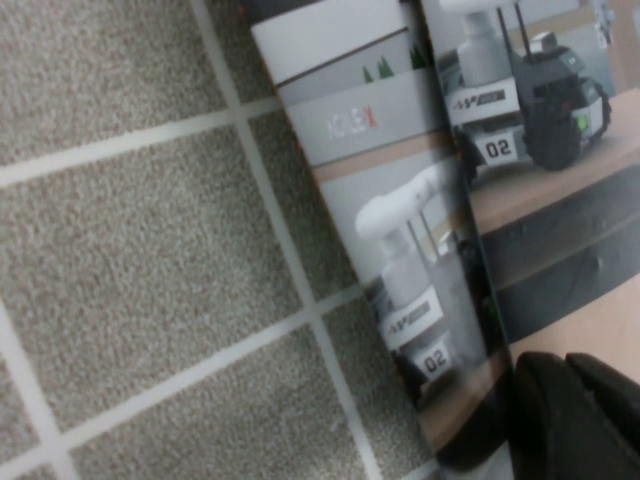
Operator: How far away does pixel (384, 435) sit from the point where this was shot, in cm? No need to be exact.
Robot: 11 centimetres
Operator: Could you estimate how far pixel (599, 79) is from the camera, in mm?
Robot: 108 millimetres
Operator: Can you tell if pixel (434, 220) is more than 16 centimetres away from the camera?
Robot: nope
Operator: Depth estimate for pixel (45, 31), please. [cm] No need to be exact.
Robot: 8 centimetres
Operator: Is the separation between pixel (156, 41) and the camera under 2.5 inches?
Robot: nope
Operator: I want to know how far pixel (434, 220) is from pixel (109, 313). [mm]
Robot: 52 millimetres
